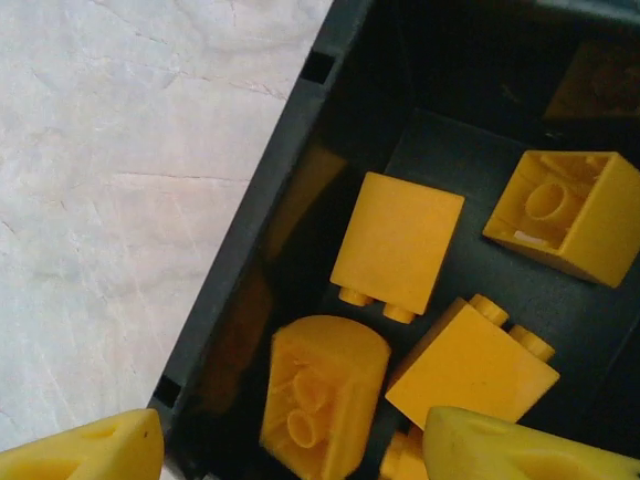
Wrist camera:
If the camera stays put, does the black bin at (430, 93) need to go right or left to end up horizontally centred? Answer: left
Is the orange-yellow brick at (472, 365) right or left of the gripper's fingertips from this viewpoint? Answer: right
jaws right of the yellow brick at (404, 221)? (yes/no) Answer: no
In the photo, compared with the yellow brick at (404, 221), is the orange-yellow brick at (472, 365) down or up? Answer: down
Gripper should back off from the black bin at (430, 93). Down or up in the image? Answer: down
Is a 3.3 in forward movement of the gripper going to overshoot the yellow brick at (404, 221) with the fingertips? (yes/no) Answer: yes
